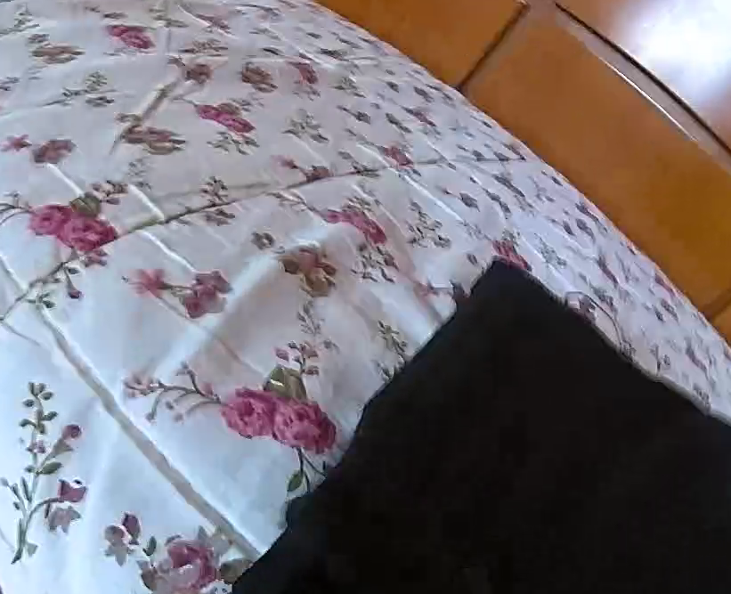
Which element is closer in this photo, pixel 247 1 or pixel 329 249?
pixel 329 249

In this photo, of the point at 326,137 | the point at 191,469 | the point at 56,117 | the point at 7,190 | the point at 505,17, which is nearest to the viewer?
the point at 191,469

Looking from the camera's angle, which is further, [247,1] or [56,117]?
[247,1]

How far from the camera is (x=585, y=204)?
1.701 feet

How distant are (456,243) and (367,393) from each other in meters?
0.14

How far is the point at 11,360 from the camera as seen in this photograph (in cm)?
12.5

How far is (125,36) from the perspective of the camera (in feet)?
0.92

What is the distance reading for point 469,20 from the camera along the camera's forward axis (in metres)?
0.60

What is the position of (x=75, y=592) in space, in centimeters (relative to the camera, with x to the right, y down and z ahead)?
(-7.3, 6.5, 10.4)

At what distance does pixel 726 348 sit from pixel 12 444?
571 mm

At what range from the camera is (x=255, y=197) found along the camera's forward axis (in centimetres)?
21.7

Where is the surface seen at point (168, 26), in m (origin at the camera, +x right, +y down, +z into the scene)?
(-0.134, -0.190, 0.324)

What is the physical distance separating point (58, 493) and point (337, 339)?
98 mm

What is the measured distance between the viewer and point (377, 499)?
0.408 feet

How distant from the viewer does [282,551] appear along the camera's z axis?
0.11 m

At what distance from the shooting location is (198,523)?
0.375 feet

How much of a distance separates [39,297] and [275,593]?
0.10m

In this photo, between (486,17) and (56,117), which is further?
(486,17)

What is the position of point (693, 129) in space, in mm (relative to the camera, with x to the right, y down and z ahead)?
(341, -205, 506)

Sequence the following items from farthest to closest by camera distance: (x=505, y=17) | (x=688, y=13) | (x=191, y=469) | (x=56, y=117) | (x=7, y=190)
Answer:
(x=505, y=17) → (x=688, y=13) → (x=56, y=117) → (x=7, y=190) → (x=191, y=469)

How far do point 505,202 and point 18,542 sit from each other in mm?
354

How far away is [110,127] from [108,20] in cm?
14.9

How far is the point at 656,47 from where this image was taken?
502mm
